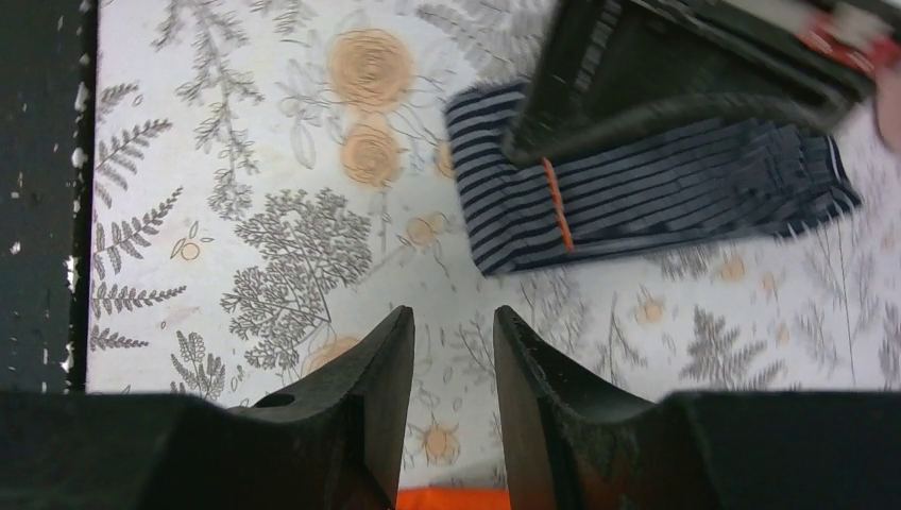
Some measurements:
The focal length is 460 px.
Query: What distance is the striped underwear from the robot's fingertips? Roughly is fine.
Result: 180 millimetres
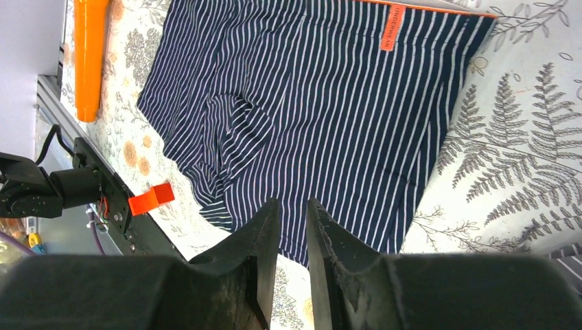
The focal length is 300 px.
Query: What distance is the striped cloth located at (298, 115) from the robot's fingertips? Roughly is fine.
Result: 130 millimetres
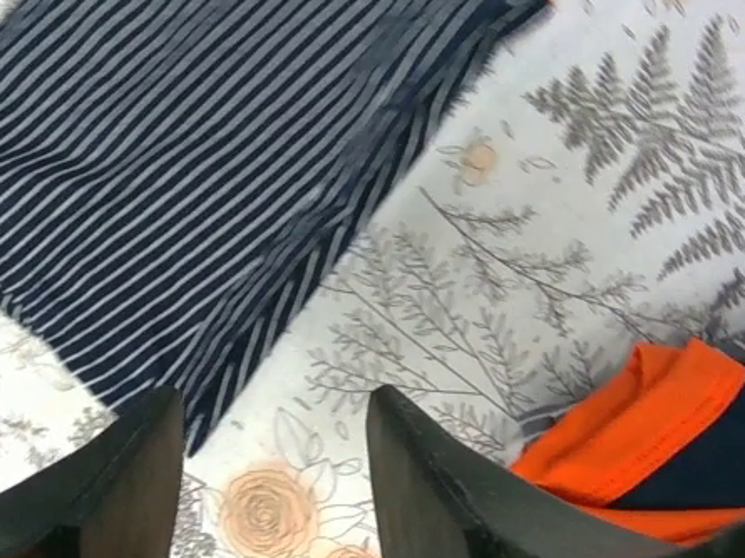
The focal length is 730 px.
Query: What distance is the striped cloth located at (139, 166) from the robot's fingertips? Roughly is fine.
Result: 181 millimetres
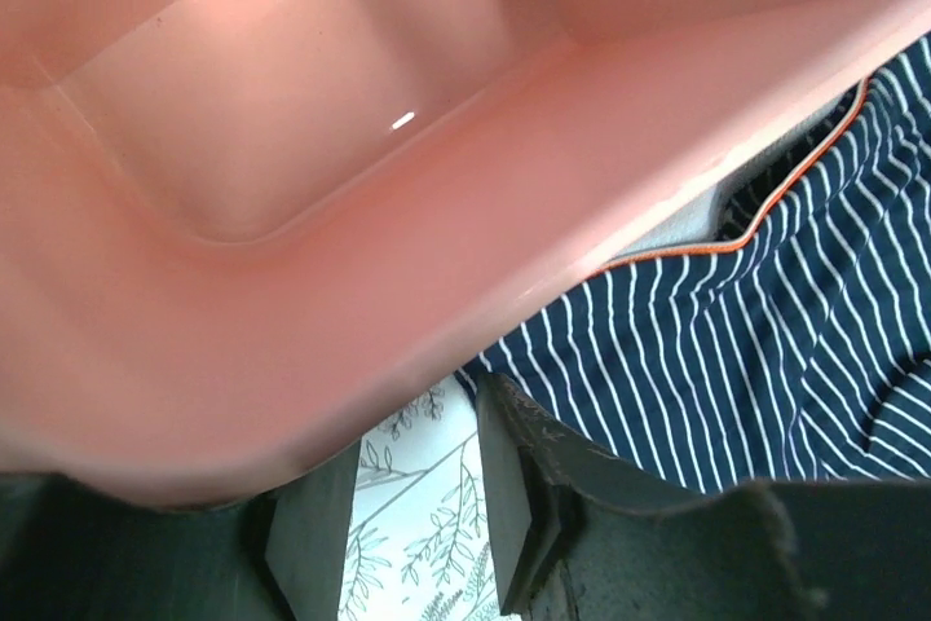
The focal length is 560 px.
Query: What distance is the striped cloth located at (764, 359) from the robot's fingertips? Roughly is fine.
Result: 117 millimetres
